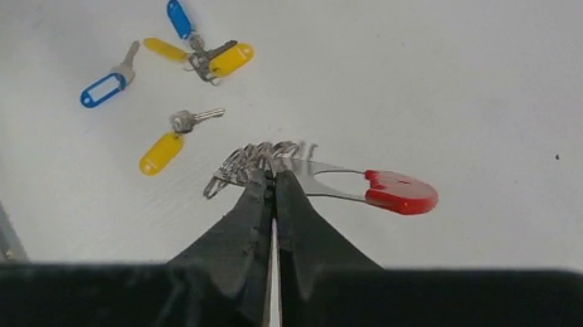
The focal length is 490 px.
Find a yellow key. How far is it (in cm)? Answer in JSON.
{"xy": [168, 146], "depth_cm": 46.3}
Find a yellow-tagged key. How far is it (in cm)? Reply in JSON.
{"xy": [161, 48], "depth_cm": 49.8}
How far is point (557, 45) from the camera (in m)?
0.502
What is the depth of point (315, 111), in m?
0.479
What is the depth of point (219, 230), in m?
0.096
